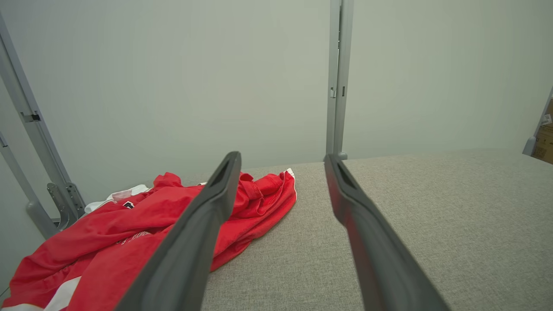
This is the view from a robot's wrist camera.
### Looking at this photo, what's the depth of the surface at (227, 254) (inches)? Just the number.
9.4

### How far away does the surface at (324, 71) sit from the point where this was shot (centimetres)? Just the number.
66.9

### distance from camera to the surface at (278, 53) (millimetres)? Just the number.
615

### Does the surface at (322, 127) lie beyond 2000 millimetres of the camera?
No

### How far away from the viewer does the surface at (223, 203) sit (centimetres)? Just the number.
8.5

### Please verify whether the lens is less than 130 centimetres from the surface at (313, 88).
Yes

